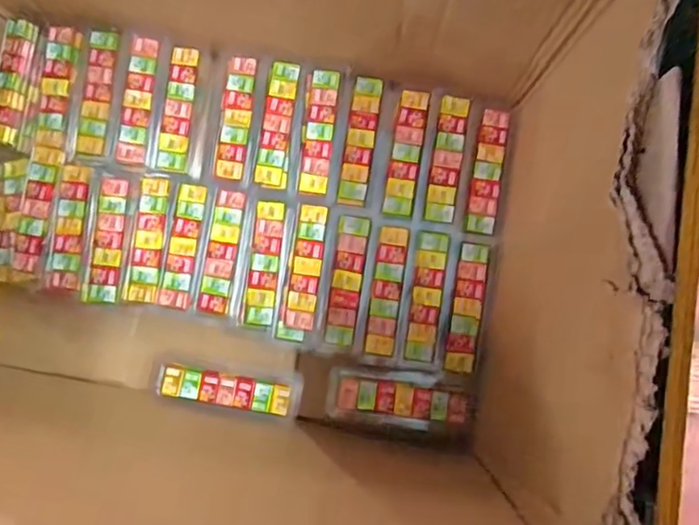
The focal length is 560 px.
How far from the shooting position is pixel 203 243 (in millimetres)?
548

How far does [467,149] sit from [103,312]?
0.399 meters

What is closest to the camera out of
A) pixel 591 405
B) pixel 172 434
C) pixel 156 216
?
pixel 591 405

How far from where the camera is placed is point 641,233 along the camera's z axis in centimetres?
27.2

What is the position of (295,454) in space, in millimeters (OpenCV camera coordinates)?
(-46, 160, 471)

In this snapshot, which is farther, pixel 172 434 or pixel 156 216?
pixel 156 216

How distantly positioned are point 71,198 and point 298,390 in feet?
0.951

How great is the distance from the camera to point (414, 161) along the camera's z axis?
0.537 meters

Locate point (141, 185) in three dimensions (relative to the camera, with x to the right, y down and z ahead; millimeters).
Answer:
(-202, -75, 546)

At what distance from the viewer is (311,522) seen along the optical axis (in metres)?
0.343

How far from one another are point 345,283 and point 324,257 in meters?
0.033

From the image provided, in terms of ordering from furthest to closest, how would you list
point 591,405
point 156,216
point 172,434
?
point 156,216 > point 172,434 > point 591,405

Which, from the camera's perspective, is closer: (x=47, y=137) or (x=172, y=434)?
(x=172, y=434)

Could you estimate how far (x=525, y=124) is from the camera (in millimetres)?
526

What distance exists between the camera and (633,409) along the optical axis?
0.881ft

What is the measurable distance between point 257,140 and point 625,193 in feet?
1.208

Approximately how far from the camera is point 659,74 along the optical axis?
28.5cm

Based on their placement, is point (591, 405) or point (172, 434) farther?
point (172, 434)

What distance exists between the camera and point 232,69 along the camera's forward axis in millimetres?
559

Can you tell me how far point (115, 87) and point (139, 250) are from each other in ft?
0.537

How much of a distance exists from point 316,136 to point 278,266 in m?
0.132

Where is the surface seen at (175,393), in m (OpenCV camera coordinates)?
(-0.164, 0.124, 0.532)

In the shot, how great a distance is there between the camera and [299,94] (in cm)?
55.8
